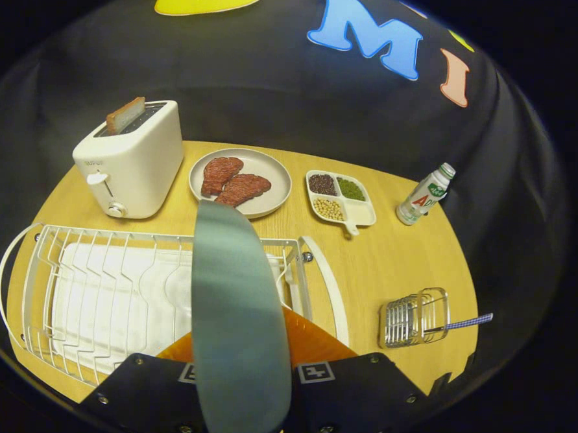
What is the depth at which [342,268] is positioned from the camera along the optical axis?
34.7 centimetres

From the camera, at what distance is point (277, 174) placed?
448 millimetres

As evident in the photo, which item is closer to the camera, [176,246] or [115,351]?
[115,351]

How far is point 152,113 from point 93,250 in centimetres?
28.7

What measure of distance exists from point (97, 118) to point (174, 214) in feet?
1.41

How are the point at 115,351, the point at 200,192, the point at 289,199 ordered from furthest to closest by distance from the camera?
the point at 289,199 > the point at 200,192 > the point at 115,351

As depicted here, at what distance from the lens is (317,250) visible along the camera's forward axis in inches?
8.92

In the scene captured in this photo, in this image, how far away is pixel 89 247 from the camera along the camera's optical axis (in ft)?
0.76

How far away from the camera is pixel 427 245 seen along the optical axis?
1.480ft

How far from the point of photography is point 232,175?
0.42 metres

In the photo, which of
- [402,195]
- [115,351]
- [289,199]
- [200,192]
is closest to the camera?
[115,351]

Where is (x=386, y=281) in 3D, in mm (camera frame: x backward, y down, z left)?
(-348, 133, -186)

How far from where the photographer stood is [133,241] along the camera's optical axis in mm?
270

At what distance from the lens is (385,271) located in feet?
1.20

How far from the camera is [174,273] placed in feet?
0.85

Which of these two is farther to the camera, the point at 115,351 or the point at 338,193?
the point at 338,193

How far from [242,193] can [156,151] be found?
0.579ft

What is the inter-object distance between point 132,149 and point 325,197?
1.183 ft

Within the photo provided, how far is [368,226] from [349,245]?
0.285ft

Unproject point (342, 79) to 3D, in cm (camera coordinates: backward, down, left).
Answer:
(-40.8, -38.8, -14.8)

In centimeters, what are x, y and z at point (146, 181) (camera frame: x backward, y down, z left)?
(-25.0, -6.2, 20.0)

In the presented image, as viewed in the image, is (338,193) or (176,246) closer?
(176,246)

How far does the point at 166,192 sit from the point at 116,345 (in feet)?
1.00
